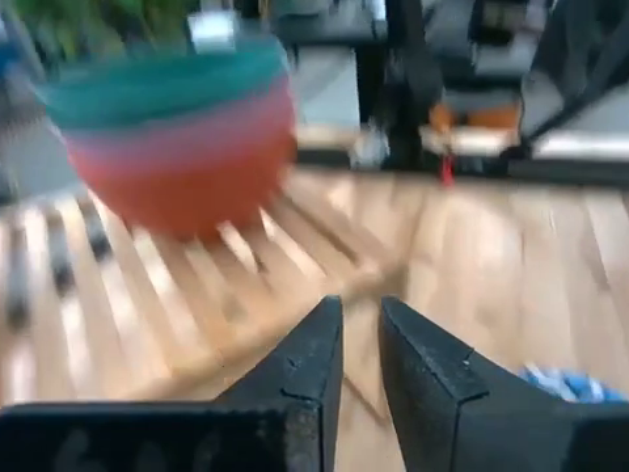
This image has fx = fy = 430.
[request] How far off is the shelf @ x=161, y=289 from whoever took this picture?
[reply] about 26.0 cm
[request] Depth-wise, the spot at x=421, y=268 or the spot at x=184, y=384: which comes first?
[reply] the spot at x=184, y=384
[request] distance from the spot at x=296, y=164 to the shelf @ x=161, y=289?
[reply] about 54.1 cm
[request] Please tell me the depth of the spot at x=112, y=362 as seen from the camera.
[reply] about 21.7 cm
[request] Tell me the distance between the camera and the spot at x=574, y=338.
[reply] about 40.5 cm
[request] Say whether the spot at x=74, y=333 is located less than 50 cm from the camera that shot this. Write 1 for yes and 0 for no.
[reply] 1
